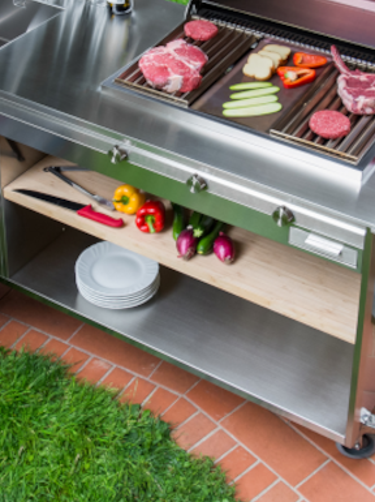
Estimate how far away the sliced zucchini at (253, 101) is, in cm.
301.0
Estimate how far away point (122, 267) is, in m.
3.520
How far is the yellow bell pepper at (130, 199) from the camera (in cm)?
334.6
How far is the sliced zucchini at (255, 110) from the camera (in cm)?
296.3
